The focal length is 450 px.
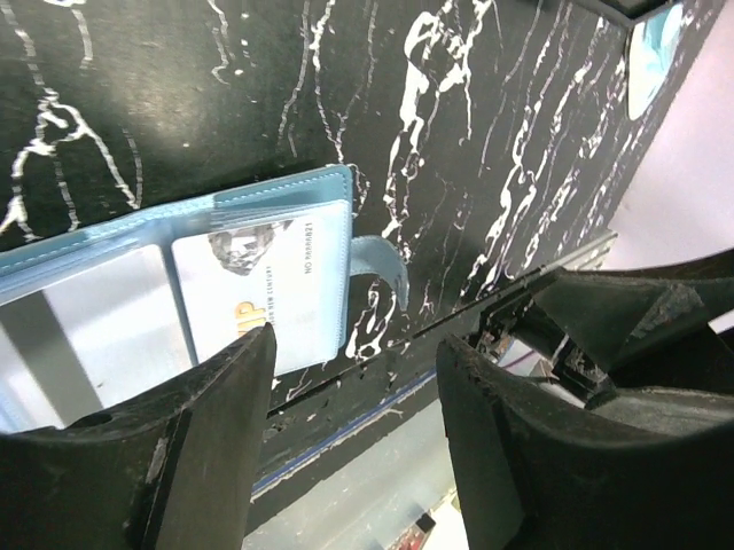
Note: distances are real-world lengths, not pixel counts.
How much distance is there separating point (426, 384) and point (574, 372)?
15.6 centimetres

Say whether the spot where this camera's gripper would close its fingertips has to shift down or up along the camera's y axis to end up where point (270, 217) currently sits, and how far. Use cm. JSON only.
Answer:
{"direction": "up", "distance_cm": 4.1}

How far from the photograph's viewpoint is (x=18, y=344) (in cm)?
13.2

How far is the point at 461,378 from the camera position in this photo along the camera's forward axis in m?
0.108

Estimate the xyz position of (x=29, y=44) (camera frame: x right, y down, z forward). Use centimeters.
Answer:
(-8.0, -5.7, 10.8)

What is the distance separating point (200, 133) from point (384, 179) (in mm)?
106

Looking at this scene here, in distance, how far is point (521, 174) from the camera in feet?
1.145

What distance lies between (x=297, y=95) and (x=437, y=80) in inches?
3.41

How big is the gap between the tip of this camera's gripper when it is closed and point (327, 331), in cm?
6.9

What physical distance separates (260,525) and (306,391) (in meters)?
0.131

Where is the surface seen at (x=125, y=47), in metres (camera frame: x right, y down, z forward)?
(-0.064, -0.063, 0.122)

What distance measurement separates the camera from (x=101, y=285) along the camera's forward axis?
140mm

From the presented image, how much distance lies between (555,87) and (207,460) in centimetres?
33.1

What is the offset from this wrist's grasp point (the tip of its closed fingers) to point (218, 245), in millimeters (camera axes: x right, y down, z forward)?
(-48, -30, 10)

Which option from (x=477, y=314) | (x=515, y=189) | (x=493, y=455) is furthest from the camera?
(x=477, y=314)

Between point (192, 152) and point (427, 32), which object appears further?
point (427, 32)

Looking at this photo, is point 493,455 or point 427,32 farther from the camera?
point 427,32

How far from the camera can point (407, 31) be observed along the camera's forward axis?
0.191m

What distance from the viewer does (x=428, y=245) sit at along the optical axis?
0.988ft

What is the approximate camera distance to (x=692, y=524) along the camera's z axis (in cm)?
3.9

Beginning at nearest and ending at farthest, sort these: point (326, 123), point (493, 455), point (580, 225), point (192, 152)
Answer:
point (493, 455)
point (192, 152)
point (326, 123)
point (580, 225)

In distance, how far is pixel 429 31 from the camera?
200 millimetres

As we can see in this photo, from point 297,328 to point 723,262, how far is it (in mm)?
192

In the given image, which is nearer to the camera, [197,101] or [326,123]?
[197,101]

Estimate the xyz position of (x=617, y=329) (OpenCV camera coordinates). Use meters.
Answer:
(0.118, 0.023, 0.204)

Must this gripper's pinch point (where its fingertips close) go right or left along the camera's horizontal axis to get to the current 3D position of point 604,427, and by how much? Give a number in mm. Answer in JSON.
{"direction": "right", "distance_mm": 38}

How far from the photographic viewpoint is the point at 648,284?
0.190 m
